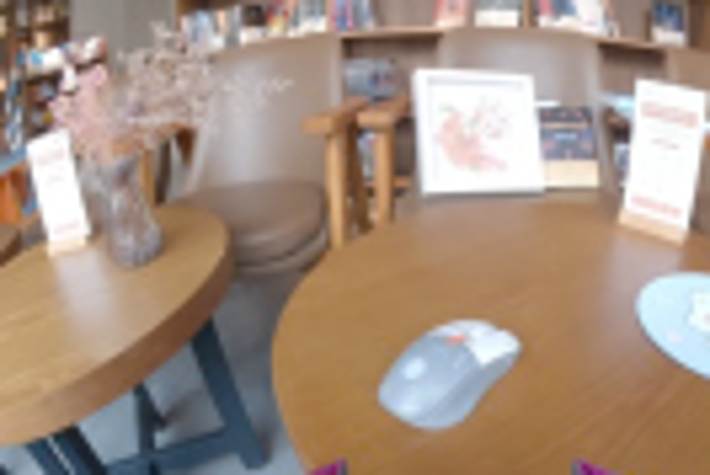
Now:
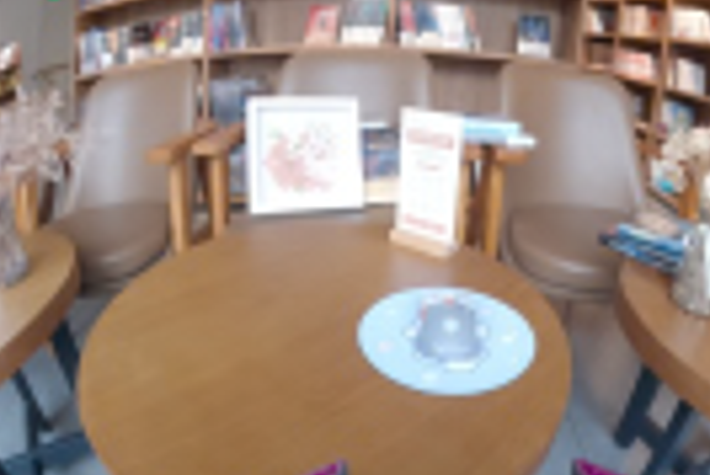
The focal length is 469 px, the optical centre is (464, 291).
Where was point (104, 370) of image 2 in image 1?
[317, 368]
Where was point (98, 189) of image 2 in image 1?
[227, 167]
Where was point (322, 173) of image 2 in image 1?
[499, 152]
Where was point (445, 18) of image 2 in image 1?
[583, 3]
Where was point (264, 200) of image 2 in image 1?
[438, 179]
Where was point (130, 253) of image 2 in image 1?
[281, 233]
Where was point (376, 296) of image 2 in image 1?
[641, 281]
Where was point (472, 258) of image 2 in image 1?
[705, 244]
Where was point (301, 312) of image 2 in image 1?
[562, 297]
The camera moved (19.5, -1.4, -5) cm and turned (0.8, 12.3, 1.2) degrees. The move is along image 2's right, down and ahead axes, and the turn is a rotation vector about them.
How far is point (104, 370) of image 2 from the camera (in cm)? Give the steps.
In image 1: (317, 368)
Lens distortion: too large to triangulate
Depth by eye ≈ 39.2 cm
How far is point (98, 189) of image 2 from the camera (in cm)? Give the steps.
In image 1: (227, 167)
Lens distortion: too large to triangulate
Depth by eye ≈ 105.3 cm
